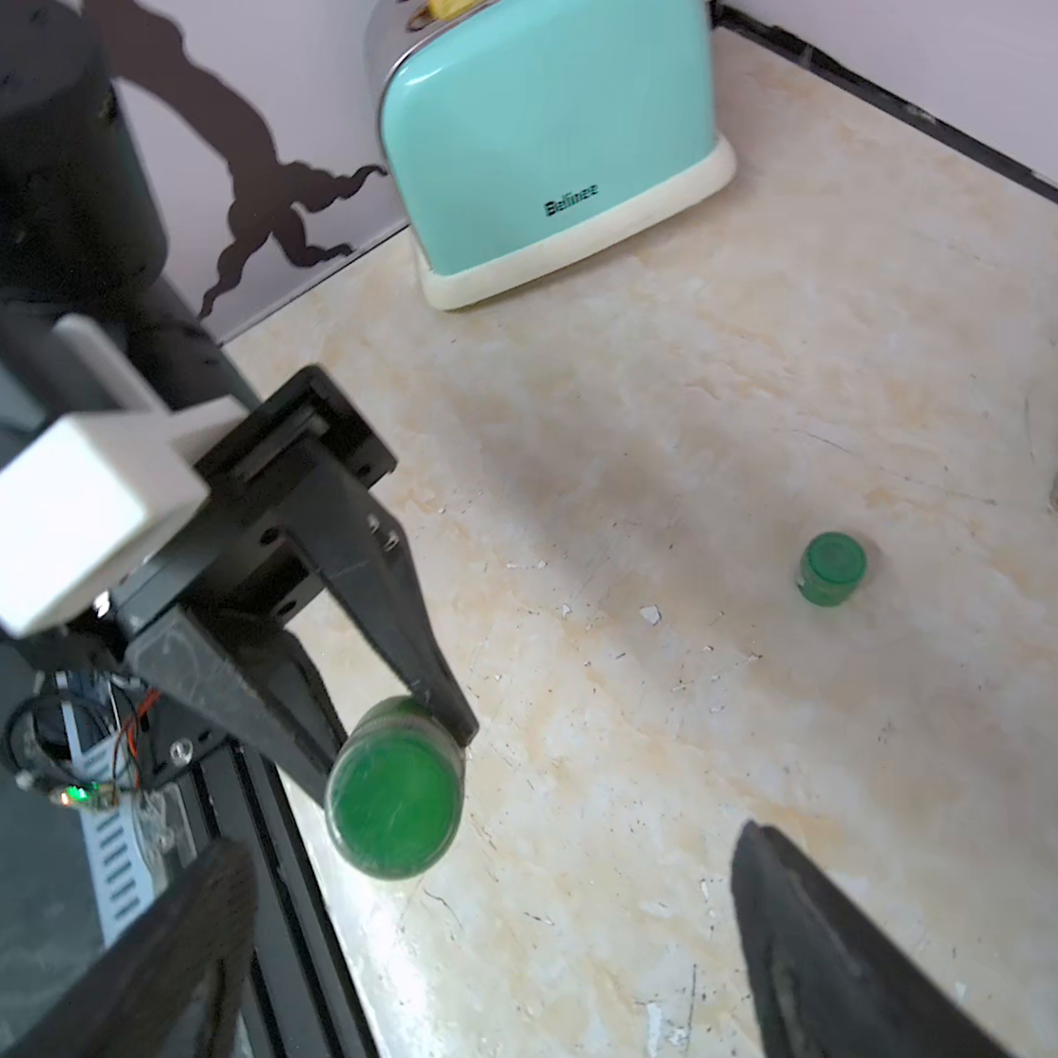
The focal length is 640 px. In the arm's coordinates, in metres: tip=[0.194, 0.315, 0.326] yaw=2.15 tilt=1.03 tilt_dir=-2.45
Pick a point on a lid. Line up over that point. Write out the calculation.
Lid: at (394, 780)
Spot straight below the gripper: (597, 912)
Error right in the picture: about -0.033 m
Error up in the picture: about 0.021 m
Picture right, in the arm's axes = (cos(yaw), sin(yaw)) = (cos(2.15), sin(2.15)) = (-0.547, 0.837)
Picture up, in the arm's axes = (-sin(yaw), cos(yaw)) = (-0.837, -0.547)
Move = error right * picture right + error up * picture up = -0.033 * (-0.547, 0.837) + 0.021 * (-0.837, -0.547) = (0.000, -0.039) m
New position = tip + move = (0.194, 0.315) + (0.000, -0.039) = (0.194, 0.276) m
Distance to move = sqrt(0.000^2 + (-0.039)^2) = 0.039 m
Already lined up (within 0.02 m)? 0.039 >= 0.02, so no
